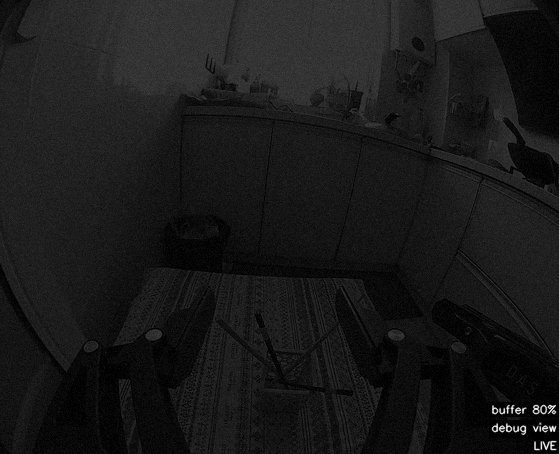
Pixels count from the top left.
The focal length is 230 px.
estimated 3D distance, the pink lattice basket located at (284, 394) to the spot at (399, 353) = 25.4cm.
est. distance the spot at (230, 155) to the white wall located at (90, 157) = 64.5cm.
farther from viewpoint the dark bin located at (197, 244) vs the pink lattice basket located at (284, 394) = The dark bin.
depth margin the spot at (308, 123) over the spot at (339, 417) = 62.1cm.
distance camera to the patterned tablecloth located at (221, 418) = 25.9cm.
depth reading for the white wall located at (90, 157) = 35.5cm.
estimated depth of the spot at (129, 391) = 25.1cm.
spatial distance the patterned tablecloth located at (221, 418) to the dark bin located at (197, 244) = 63.8cm.
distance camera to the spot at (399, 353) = 6.4cm.
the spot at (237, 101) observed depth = 84.8cm.
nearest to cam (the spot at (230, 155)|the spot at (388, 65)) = The spot at (230, 155).
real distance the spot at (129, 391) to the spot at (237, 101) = 100.0cm.
